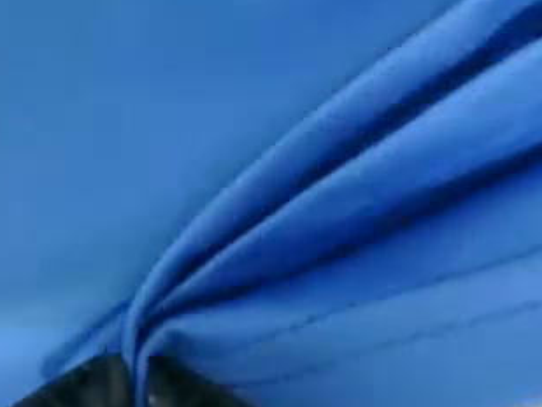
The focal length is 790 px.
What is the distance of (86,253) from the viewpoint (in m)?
0.129

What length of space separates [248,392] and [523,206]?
53mm

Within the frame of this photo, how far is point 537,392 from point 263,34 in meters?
0.074

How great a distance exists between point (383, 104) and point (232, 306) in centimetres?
3.9

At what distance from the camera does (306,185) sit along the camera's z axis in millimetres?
126

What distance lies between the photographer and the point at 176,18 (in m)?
0.121

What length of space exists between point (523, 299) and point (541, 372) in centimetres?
1.4

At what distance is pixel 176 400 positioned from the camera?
116mm

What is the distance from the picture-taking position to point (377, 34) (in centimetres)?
12.5

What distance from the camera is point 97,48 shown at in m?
0.121

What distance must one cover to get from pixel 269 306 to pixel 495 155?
0.136ft

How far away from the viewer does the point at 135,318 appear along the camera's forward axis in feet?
0.413

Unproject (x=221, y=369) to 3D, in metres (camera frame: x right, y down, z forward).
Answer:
(-0.008, 0.028, 0.131)

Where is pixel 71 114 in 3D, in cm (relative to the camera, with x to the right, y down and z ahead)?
(-3.1, -1.4, 12.3)

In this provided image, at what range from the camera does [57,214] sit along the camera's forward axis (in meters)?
0.127

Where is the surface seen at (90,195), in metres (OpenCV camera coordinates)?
(-0.029, -0.001, 0.127)

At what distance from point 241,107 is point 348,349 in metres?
0.043

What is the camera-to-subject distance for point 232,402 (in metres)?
0.115
